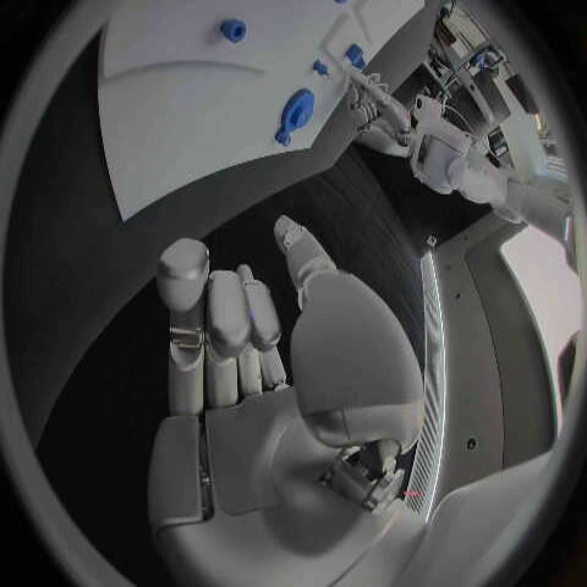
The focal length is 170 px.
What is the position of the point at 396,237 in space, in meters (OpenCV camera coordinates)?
(1.361, -0.555, 1.771)

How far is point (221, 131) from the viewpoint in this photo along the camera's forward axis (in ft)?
0.452

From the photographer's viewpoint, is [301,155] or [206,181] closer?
[206,181]

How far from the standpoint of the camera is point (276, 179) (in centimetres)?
37.9

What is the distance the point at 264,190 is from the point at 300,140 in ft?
0.430

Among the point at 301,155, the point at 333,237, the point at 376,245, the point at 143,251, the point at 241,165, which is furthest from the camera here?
the point at 376,245

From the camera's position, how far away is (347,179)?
1.541 m

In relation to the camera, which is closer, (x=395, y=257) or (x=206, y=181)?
(x=206, y=181)

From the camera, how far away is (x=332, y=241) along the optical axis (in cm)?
103.9

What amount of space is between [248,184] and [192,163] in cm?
17.1

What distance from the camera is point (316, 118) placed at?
255mm

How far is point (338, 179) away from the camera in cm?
141.5

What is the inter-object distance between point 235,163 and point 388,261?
159.6 centimetres

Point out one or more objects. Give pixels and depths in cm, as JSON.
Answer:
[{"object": "gear", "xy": [294, 113], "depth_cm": 18.6}]

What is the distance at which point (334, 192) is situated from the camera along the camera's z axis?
1.283m

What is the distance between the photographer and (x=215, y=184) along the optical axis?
21.7cm

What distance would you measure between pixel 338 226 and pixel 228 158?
1077 mm

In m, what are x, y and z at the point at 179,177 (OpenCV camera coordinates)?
(-0.119, -0.100, 0.139)
